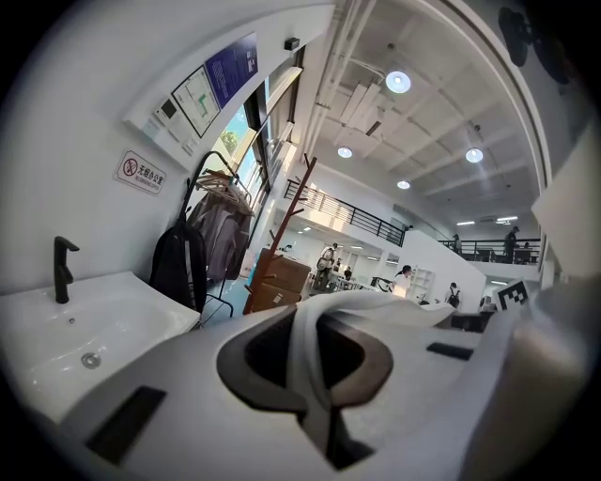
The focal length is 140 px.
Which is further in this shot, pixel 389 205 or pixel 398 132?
pixel 389 205

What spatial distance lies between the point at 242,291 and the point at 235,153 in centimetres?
238.1

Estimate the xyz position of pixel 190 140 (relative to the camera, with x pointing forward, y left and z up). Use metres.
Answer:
(0.482, 0.507, 0.453)

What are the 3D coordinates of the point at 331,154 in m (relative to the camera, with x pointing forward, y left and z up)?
(5.441, -1.359, 3.543)

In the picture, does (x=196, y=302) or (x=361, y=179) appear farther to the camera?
(x=361, y=179)

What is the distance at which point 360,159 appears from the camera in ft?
18.187

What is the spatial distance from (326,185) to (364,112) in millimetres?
3201

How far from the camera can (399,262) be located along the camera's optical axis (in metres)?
5.723

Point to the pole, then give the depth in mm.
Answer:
(280,231), 785 mm

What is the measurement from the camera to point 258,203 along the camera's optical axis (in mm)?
3821

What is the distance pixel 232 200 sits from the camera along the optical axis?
43.22 inches

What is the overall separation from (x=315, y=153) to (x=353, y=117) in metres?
2.339

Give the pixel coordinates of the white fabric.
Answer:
[376, 305]

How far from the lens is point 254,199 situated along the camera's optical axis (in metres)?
3.226

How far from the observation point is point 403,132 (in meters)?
3.341

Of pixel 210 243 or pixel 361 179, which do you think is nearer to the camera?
pixel 210 243

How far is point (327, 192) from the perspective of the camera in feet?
19.059

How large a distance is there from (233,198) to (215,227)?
30.7 centimetres

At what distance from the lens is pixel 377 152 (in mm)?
4819
